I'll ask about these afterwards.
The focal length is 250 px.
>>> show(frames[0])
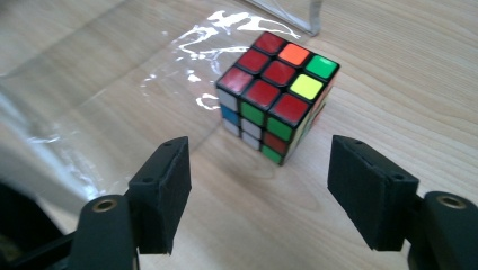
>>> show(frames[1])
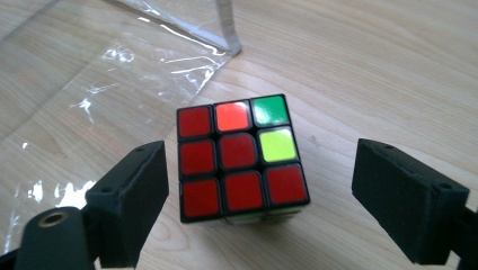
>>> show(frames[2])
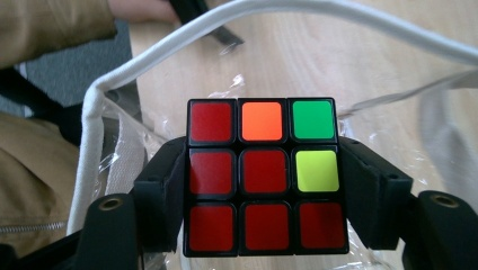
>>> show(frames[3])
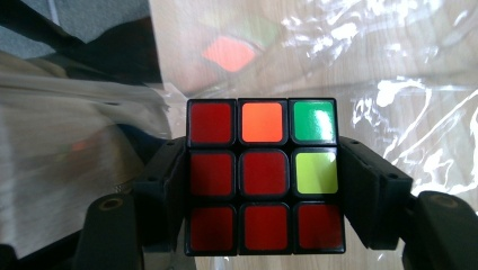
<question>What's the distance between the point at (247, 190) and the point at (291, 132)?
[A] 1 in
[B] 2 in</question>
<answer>A</answer>
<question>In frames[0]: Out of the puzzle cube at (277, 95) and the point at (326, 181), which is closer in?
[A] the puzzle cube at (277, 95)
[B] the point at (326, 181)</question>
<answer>A</answer>
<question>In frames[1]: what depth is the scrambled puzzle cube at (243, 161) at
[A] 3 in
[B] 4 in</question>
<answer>B</answer>
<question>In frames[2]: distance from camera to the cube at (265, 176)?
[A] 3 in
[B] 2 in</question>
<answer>A</answer>
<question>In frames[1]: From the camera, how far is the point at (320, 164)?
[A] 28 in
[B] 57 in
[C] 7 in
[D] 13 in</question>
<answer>C</answer>
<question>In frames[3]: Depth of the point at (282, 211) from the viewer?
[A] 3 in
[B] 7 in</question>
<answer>A</answer>
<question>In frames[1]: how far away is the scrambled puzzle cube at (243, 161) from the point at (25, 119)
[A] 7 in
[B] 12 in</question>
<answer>A</answer>
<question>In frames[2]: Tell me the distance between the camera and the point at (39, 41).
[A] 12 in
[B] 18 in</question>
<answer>A</answer>
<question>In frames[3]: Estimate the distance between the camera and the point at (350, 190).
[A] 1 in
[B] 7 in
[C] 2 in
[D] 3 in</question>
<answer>D</answer>
